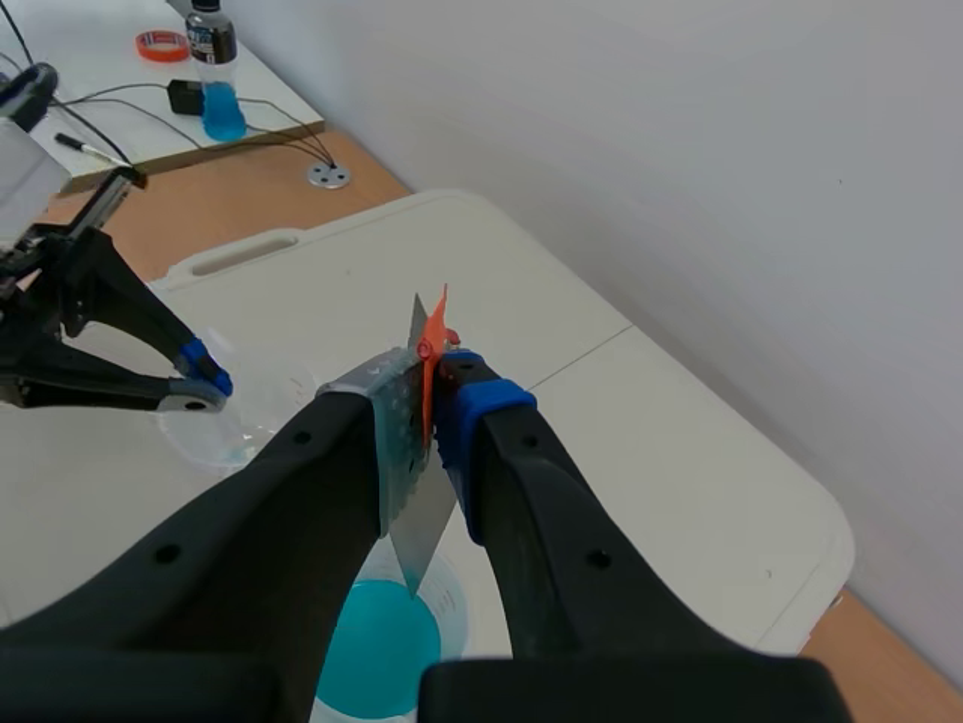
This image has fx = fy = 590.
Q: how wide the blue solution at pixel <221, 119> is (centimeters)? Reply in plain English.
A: roughly 5.9 cm
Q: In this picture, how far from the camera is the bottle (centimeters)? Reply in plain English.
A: Around 86.7 cm.
